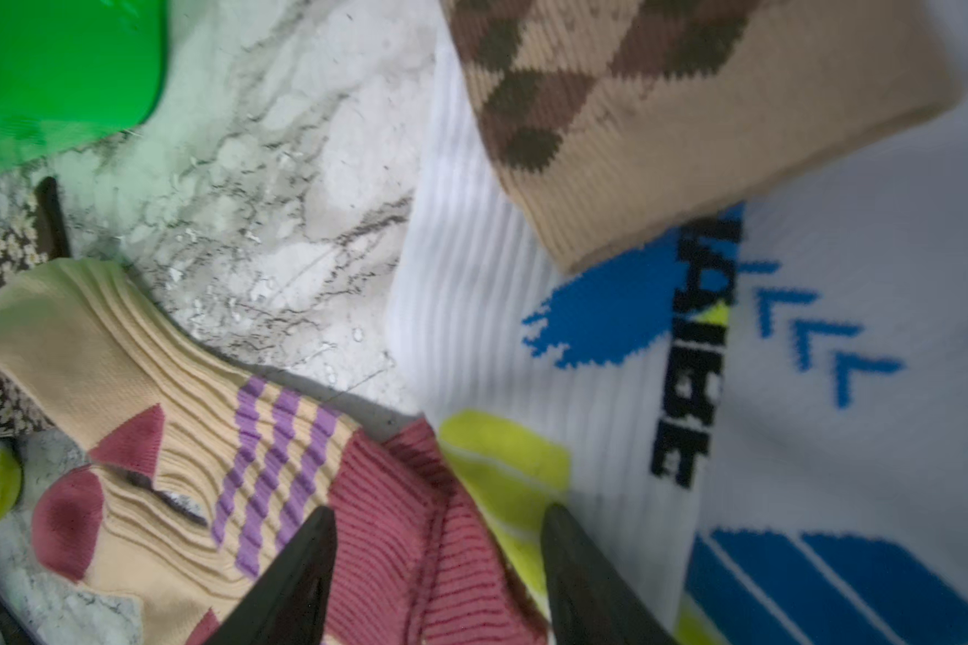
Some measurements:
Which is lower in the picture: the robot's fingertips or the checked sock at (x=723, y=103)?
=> The robot's fingertips
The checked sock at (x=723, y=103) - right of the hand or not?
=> Yes
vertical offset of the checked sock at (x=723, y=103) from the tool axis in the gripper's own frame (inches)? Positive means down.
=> -3.6
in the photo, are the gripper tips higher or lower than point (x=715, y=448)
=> Lower
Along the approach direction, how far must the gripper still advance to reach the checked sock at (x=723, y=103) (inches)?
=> 1.1
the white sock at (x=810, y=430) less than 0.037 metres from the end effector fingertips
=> No
